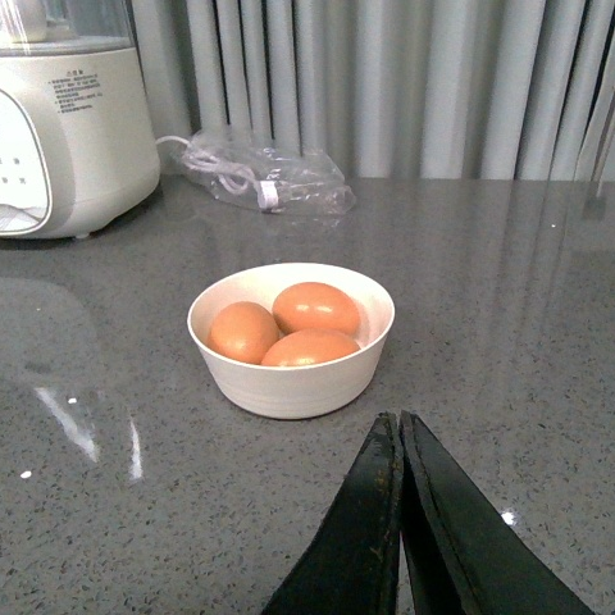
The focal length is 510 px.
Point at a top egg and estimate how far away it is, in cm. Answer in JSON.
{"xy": [308, 304], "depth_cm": 31.6}
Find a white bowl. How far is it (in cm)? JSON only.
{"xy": [305, 391], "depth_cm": 26.0}
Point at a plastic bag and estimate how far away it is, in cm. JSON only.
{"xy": [245, 172], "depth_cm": 59.5}
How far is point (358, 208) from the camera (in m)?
0.591
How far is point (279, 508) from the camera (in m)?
0.234
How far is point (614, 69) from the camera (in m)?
0.635
